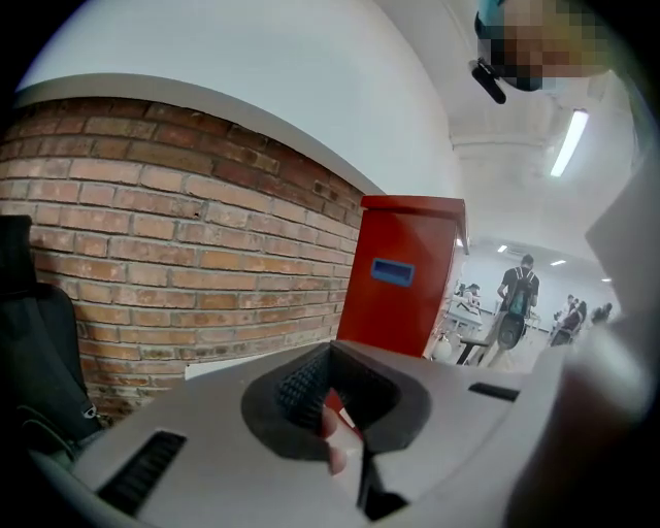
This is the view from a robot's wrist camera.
Of the box @ 403,277 and the spot at pixel 244,171, the more distant from the viewpoint is the spot at pixel 244,171.
Of the two, the spot at pixel 365,282 and the spot at pixel 352,146, the one nearest the camera is the spot at pixel 365,282.
The spot at pixel 221,177 sits 32.1 cm from the camera.
